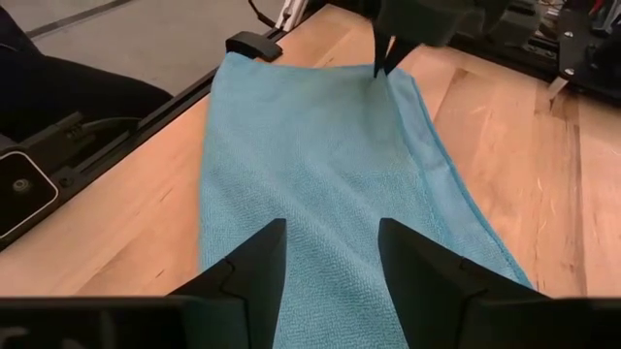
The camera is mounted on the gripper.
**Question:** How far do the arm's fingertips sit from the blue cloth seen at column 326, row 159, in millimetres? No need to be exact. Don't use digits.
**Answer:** One hundred fifty-two millimetres.

